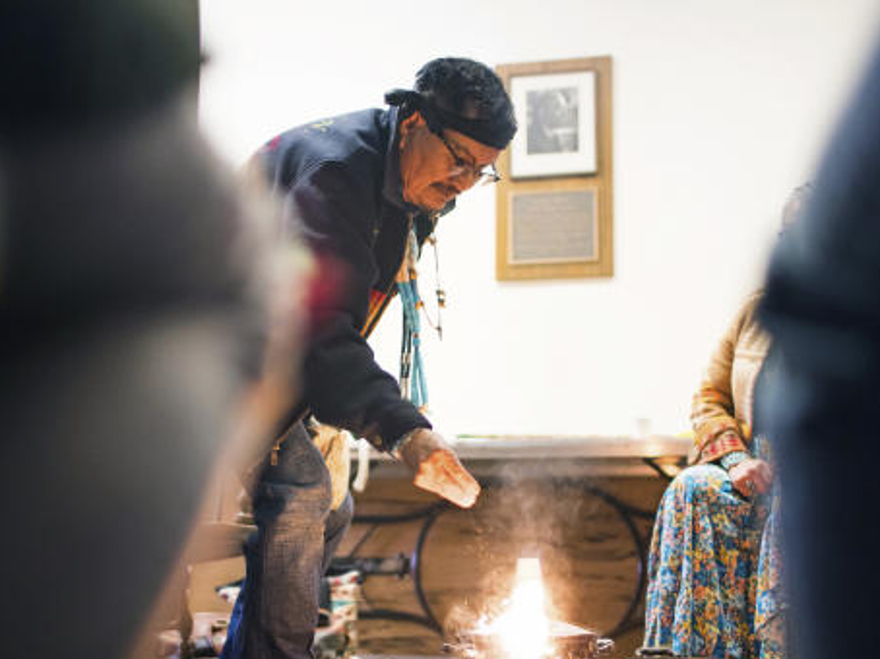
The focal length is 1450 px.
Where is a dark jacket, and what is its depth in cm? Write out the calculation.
Position in the image: (349, 260)
Opposite edges: (338, 117), (361, 435)
Size in pixels = √((361 - 338)² + (435 - 117)²) = 319 px
Physical size ≈ 63.8 cm
Distance from the camera = focal length · physical size / size in pixels = 1450 · 63.8 / 319 = 290.0 cm
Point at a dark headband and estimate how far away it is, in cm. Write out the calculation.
Position in the image: (454, 121)
Opposite edges: (386, 95), (512, 140)
Size in pixels = √((512 - 386)² + (140 - 95)²) = 134 px
Physical size ≈ 27.6 cm
Distance from the camera = focal length · physical size / size in pixels = 1450 · 27.6 / 134 = 298.7 cm
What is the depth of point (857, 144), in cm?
135.4
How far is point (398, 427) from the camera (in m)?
2.758
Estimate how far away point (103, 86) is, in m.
1.354
